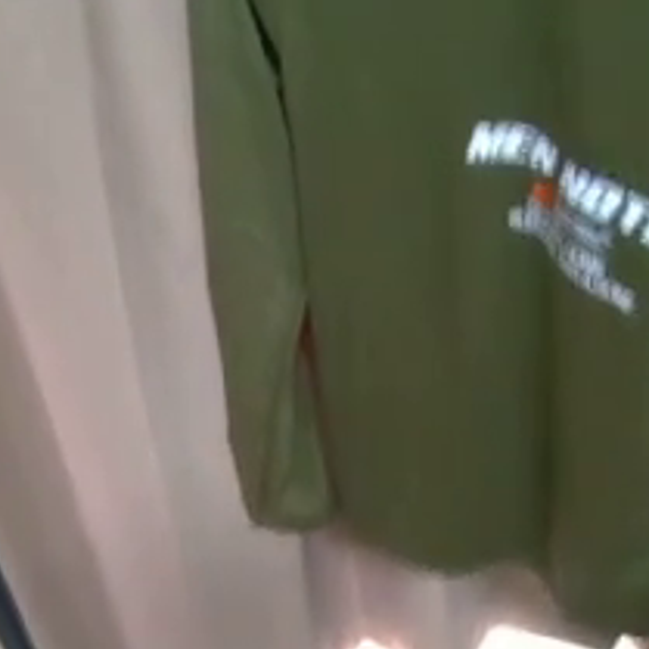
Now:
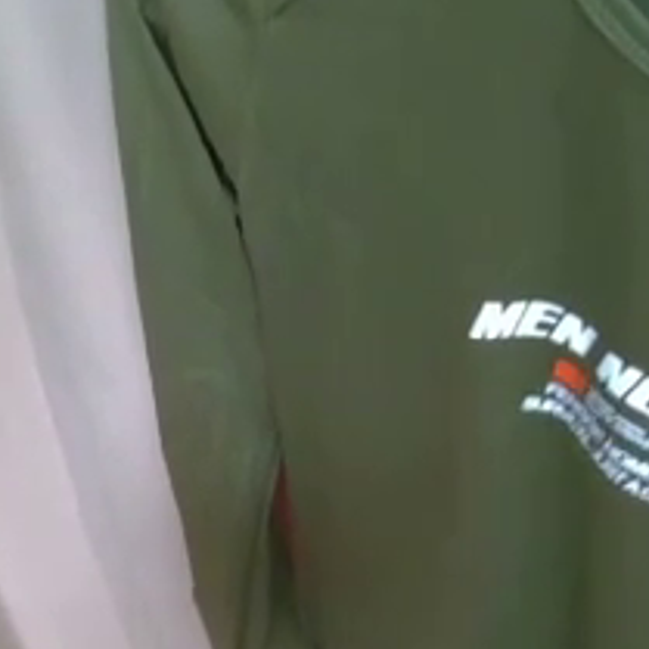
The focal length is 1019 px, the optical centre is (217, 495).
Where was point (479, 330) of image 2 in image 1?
[472, 156]
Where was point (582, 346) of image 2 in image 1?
[549, 164]
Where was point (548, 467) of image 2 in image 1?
[526, 282]
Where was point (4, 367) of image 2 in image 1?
[80, 236]
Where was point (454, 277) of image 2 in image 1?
[448, 118]
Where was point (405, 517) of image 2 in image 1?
[410, 341]
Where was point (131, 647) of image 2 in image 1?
[172, 508]
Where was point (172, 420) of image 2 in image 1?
[221, 267]
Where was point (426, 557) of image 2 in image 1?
[427, 378]
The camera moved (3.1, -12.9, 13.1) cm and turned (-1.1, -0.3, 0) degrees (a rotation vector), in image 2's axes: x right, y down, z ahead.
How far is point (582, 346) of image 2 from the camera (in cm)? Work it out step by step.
Same point in image 1: (549, 164)
Lens distortion: small
With the camera's turn undone = (549, 164) rotated by (1.1, 0.3, 0) degrees = (557, 142)
Disparity in y = 142 - 346 = -204 px
Pixels from centre = 142 - 495 = -353 px
Depth = (focal length × move down - pixels from centre × move ahead) / disparity = (1019 × (-12.9) - (-353) × 13.1) / (-204) = (-13145.1 - (-4624.3)) / (-204) = -8520.8 / (-204) = 41.8 cm
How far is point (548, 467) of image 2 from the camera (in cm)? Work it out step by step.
Same point in image 1: (526, 282)
Lens distortion: small
With the camera's turn undone = (526, 282) rotated by (1.1, 0.3, 0) degrees = (533, 261)
Disparity in y = 261 - 467 = -206 px
Pixels from centre = 261 - 495 = -234 px
Depth = (focal length × move down - pixels from centre × move ahead) / disparity = (1019 × (-12.9) - (-234) × 13.1) / (-206) = (-13145.1 - (-3065.4)) / (-206) = -10079.7 / (-206) = 48.9 cm
